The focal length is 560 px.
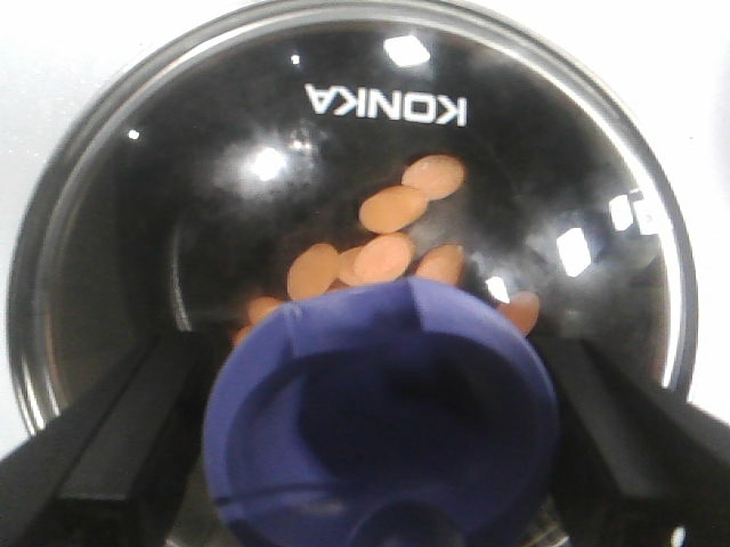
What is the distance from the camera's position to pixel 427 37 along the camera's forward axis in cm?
16.3

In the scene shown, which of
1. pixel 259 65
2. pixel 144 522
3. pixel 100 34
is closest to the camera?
pixel 144 522

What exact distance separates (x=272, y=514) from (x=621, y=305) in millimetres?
136

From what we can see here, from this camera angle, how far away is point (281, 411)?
0.239 ft

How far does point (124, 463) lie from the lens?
63mm

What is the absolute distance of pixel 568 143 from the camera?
18.8 centimetres

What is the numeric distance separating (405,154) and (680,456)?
0.17 meters

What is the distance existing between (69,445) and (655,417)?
2.74 inches

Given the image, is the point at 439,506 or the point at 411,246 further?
the point at 411,246

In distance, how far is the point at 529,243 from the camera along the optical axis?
223 millimetres

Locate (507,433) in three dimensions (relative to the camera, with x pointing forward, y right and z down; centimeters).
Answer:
(7.8, 2.0, 2.6)

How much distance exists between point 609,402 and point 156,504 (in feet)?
0.19

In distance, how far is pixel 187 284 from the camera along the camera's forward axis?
222 millimetres

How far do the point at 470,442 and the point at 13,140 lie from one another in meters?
0.22

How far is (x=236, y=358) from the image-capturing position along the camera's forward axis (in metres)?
0.07

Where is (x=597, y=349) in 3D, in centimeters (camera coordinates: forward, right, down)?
(9.0, 3.7, 1.6)

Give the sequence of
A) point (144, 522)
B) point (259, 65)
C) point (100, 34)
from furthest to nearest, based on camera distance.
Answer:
point (100, 34) → point (259, 65) → point (144, 522)

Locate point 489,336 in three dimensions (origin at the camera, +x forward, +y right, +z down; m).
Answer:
(0.072, 0.016, 0.011)

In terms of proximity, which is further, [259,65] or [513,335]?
[259,65]

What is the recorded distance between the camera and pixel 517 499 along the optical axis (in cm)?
7.7

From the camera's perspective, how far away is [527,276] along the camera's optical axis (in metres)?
0.22

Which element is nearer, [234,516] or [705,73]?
[234,516]

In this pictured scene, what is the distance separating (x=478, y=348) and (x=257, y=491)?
33mm
